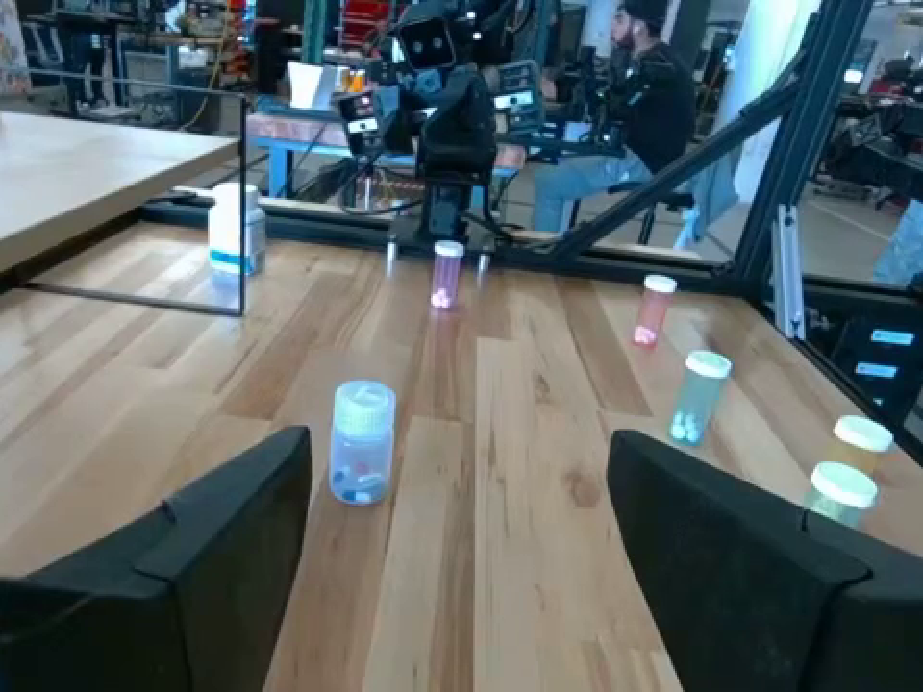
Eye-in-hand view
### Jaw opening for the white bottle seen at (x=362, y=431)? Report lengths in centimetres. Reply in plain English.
Close to 3.2 centimetres.

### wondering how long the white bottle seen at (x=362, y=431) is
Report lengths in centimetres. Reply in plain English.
6.7 centimetres.

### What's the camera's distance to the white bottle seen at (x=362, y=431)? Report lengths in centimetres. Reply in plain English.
Close to 31.6 centimetres.

